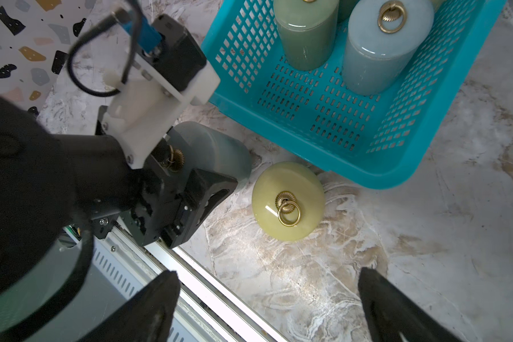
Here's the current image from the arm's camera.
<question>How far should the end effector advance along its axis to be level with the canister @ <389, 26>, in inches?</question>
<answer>6.7in</answer>
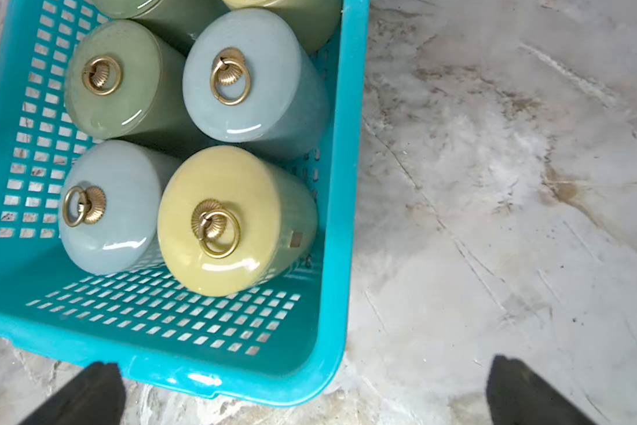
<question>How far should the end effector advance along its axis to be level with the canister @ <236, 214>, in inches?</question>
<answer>4.4in</answer>
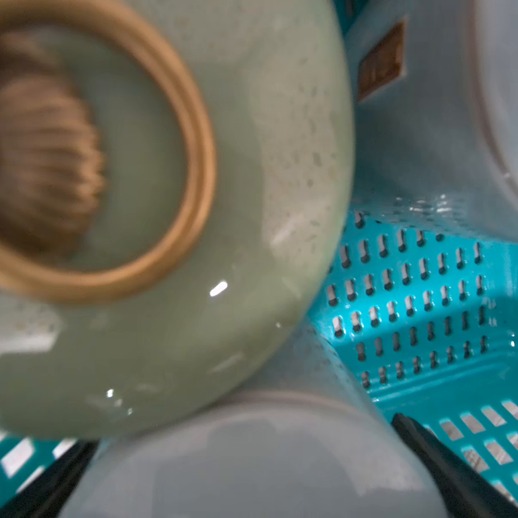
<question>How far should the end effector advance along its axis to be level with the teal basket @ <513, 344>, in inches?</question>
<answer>1.9in</answer>
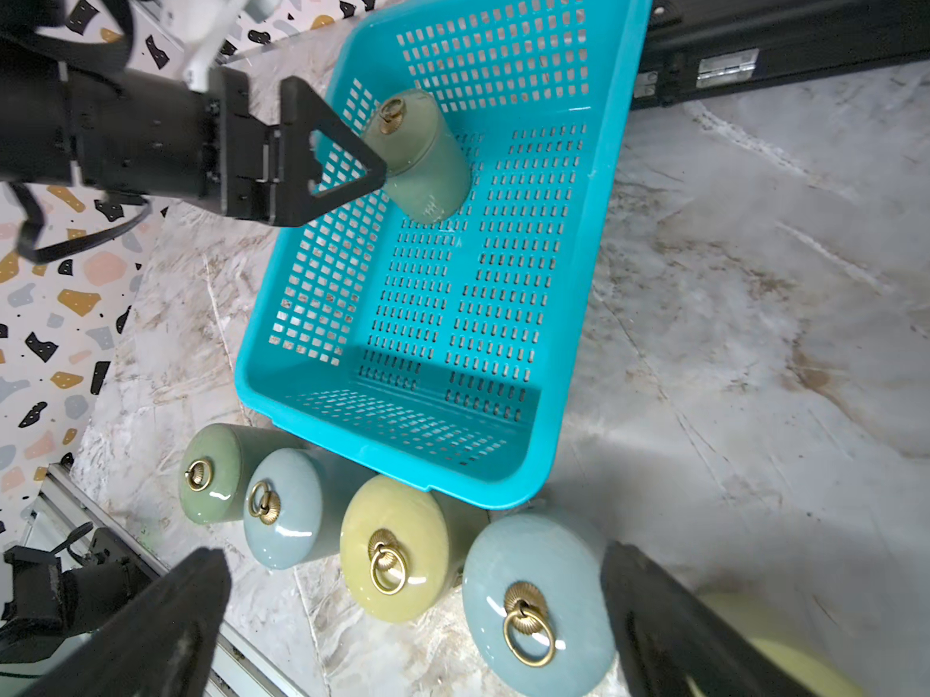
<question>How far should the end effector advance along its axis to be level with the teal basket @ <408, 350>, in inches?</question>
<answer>10.8in</answer>
